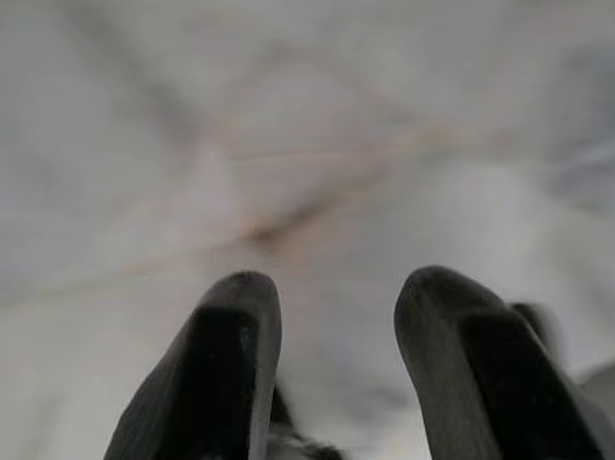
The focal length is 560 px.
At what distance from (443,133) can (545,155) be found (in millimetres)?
164

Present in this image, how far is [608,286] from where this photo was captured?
0.853 meters

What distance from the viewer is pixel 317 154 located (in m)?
0.850

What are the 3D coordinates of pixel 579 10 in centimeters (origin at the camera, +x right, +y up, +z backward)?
(43.2, 34.9, -89.8)

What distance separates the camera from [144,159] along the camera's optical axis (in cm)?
85.5

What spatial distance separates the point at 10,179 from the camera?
2.816 ft

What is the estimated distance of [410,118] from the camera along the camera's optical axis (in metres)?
0.866

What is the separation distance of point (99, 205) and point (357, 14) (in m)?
0.500

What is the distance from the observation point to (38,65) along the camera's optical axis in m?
0.878

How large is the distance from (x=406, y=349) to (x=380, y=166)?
740mm

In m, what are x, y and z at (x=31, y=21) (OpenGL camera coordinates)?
(-0.438, 0.332, -0.886)

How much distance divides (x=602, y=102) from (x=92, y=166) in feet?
2.635

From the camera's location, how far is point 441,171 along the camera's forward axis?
85.7cm

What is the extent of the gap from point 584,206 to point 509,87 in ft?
0.720

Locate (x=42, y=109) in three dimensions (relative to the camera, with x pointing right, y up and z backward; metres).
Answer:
(-0.415, 0.189, -0.870)

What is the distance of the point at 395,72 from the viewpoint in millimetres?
874

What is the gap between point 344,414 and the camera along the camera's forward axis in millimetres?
714

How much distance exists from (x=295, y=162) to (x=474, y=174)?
0.276 m
